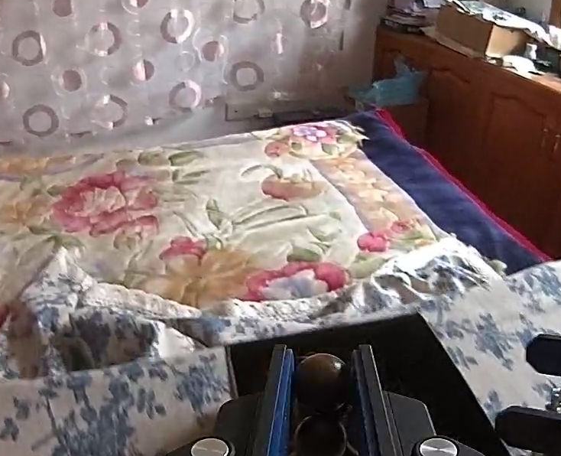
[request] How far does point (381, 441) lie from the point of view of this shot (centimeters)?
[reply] It's roughly 7.9 cm from the lens.
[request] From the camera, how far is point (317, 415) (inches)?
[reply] That's 4.4 in.
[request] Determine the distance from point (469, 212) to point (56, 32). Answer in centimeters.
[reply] It's about 166.0 cm.
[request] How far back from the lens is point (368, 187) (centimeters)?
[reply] It's roughly 115.2 cm from the lens.
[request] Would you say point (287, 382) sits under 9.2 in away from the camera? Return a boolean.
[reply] True
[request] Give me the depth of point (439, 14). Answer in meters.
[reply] Around 1.748 m.
